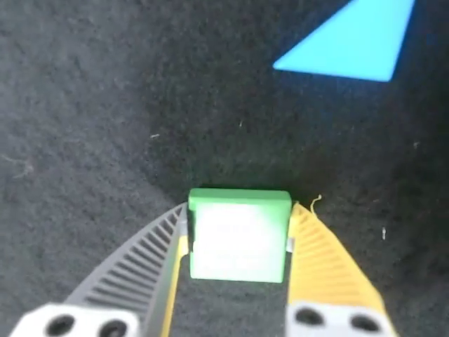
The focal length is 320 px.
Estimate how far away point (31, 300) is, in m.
0.144
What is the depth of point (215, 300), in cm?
13.7
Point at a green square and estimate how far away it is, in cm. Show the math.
Position in the image: (240, 225)
Edges: (193, 232), (286, 237)
Apparent size = √((286 - 193)² + (237 - 232)²) = 93 px
Physical size ≈ 3.3 cm
Distance = focal length · physical size / apparent size = 320 · 3.3 / 93 = 11.4 cm
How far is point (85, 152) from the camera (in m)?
0.114
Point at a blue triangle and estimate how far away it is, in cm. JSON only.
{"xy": [358, 43], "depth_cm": 9.3}
